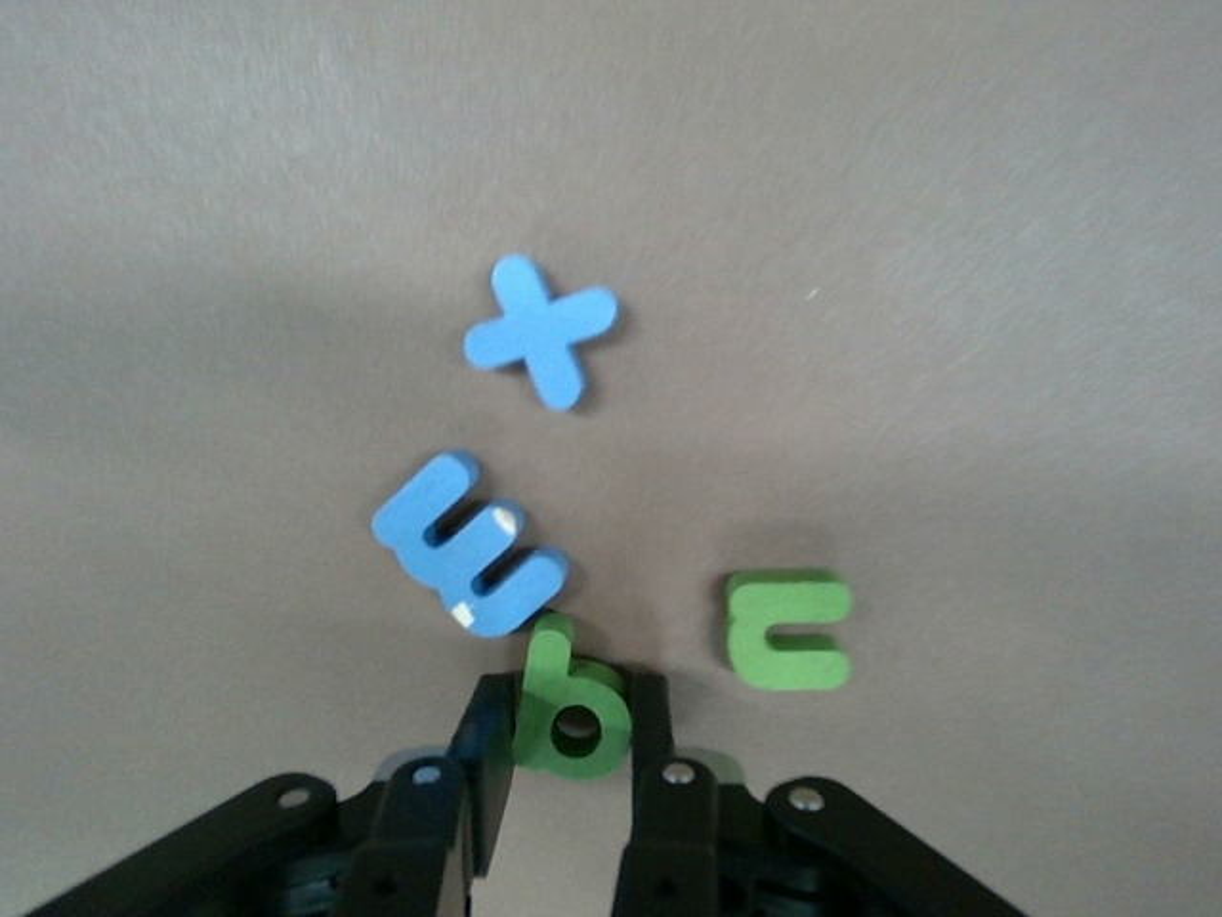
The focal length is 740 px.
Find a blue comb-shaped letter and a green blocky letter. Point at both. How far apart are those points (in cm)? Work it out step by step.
Blue comb-shaped letter: pixel (451, 564), depth ≈ 14.9 cm
Green blocky letter: pixel (766, 600), depth ≈ 14.7 cm
Difference across the image ≈ 6.3 cm
Depth difference = 14.9 - 14.7 = 0.2 cm
Distance = sqrt(difference across the image^2 + depth difference^2) = sqrt(6.3^2 + 0.2^2) = 6.3 cm
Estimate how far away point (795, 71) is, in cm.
13.5
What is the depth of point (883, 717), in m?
0.158
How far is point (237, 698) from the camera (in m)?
0.166
